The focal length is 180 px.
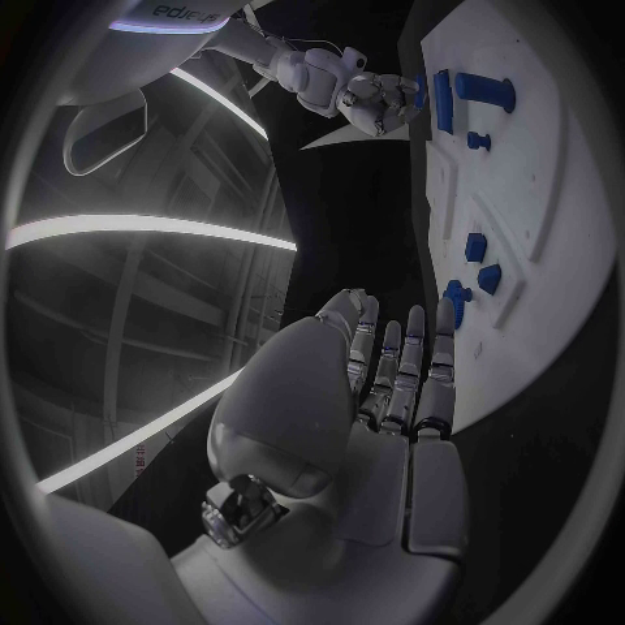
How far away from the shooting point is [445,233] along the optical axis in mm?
199
